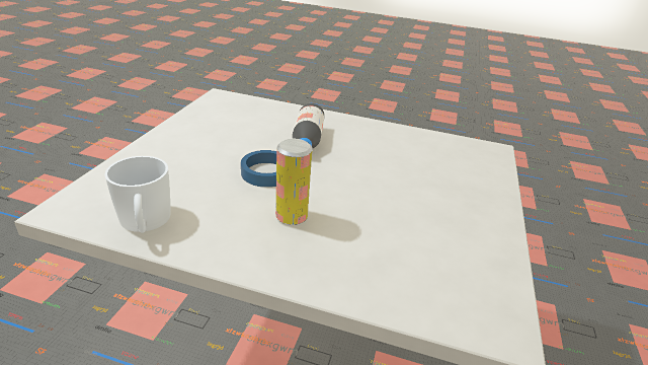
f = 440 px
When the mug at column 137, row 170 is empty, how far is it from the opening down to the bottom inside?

0.084 m

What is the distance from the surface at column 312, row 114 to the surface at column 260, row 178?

0.223 m

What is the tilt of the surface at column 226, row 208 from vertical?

90 degrees

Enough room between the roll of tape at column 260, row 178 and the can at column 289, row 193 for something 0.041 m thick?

yes

